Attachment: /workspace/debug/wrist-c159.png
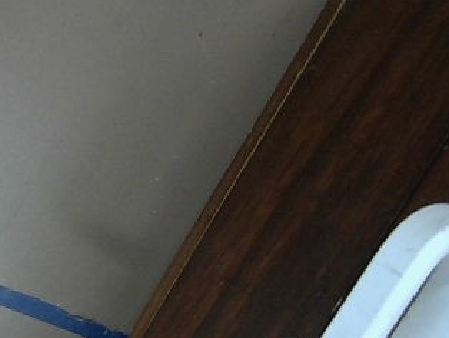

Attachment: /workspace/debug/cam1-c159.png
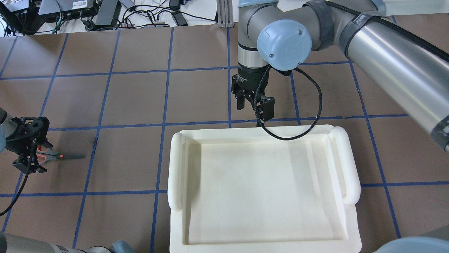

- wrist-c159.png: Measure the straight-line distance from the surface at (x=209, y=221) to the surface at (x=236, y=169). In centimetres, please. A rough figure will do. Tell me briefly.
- A string stretched from the surface at (x=209, y=221) to the surface at (x=236, y=169) would measure 3 cm.
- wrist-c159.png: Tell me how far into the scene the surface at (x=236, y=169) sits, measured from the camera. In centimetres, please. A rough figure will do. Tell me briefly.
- The estimated depth of the surface at (x=236, y=169) from the camera is 33 cm.
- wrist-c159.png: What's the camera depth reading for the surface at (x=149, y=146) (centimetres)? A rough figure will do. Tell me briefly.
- From where the picture was taken, the surface at (x=149, y=146) is about 31 cm away.
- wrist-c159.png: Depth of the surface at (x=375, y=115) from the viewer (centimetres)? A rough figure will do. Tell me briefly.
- The range from the camera to the surface at (x=375, y=115) is 26 cm.
